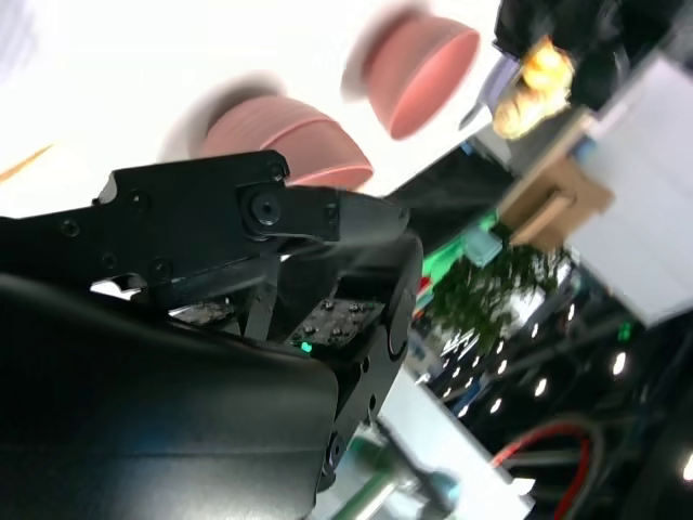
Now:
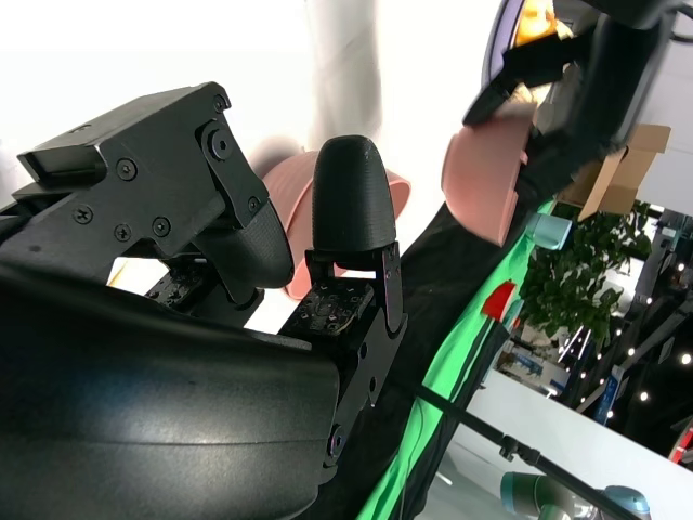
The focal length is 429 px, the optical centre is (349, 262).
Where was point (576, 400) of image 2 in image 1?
[442, 391]
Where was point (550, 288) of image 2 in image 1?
[460, 292]
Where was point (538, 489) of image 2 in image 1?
[379, 458]
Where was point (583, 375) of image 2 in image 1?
[455, 373]
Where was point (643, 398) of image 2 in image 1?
[494, 408]
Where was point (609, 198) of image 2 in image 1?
[542, 236]
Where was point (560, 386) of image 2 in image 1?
[433, 375]
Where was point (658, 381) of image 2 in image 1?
[509, 400]
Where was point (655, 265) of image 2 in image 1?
[552, 306]
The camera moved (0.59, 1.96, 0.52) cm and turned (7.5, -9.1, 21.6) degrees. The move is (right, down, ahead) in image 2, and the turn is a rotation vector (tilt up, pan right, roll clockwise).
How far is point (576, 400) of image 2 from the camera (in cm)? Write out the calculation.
Same point in image 1: (442, 391)
Lens distortion: small
Without the rotation = (442, 391) rotated by (-7.5, 9.1, -21.6) degrees = (579, 401)
Shift in x = 579 - 576 = 3 px, too small to triangulate
Depth by eye ~ 478.0 cm
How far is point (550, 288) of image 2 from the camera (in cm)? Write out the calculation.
Same point in image 1: (460, 292)
Lens distortion: small
Without the rotation = (460, 292) rotated by (-7.5, 9.1, -21.6) degrees = (551, 292)
Shift in y = 292 - 288 = 4 px, too small to triangulate
Depth by eye ~ 354.5 cm
